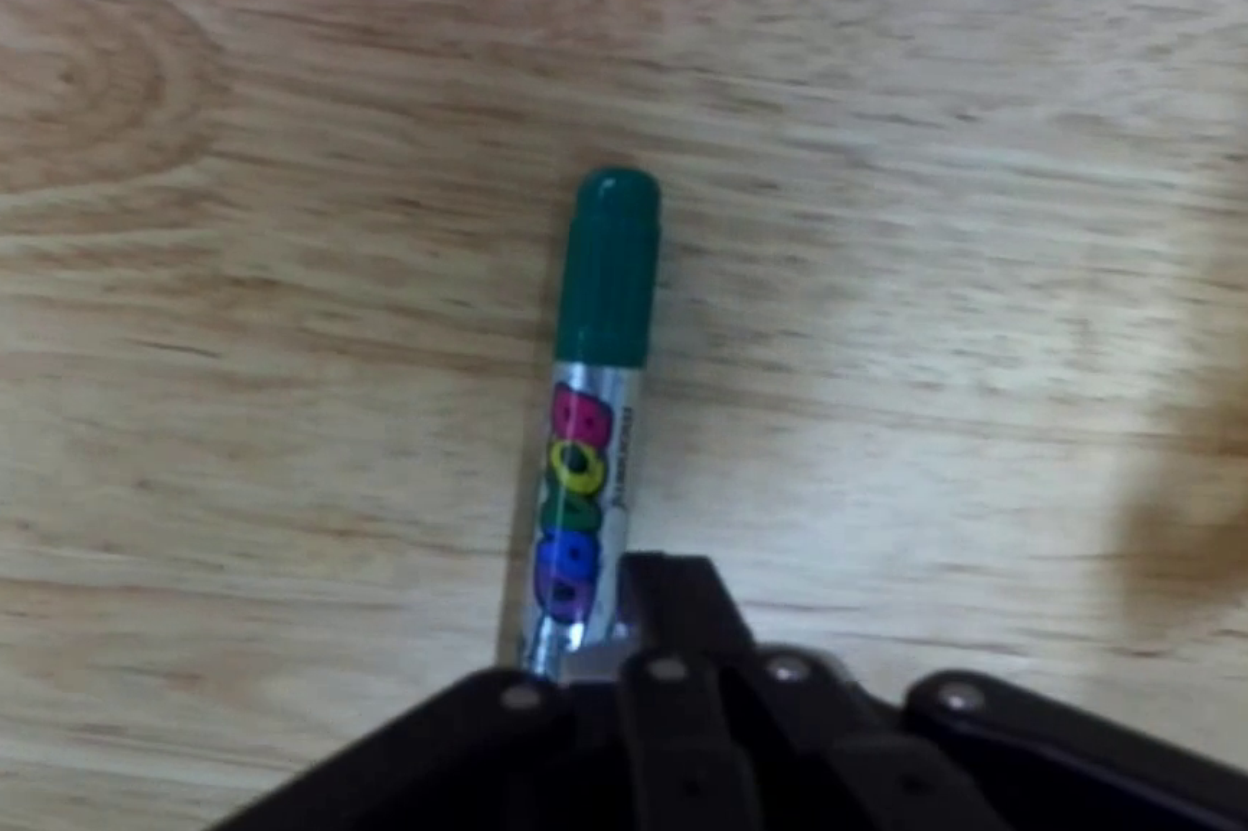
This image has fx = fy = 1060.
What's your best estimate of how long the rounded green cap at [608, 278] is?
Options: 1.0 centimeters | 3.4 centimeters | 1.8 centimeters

3.4 centimeters

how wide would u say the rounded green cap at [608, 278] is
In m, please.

0.015 meters

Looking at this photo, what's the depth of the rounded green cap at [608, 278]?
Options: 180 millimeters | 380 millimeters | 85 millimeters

180 millimeters

